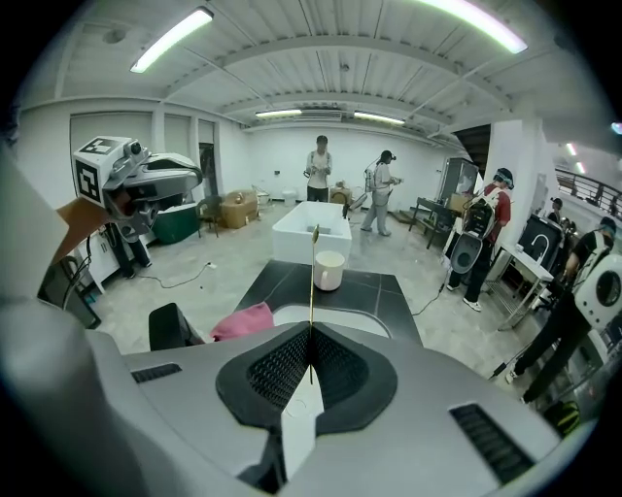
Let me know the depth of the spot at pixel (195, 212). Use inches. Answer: Approx. 94.7 in.
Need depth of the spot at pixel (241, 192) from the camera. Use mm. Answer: Approx. 2839 mm.
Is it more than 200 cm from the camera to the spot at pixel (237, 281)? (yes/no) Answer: No.
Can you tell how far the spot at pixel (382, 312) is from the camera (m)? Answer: Approx. 0.369 m.
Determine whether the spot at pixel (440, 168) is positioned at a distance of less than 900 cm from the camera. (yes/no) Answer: Yes.
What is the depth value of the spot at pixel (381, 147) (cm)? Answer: Approx. 362.8 cm.
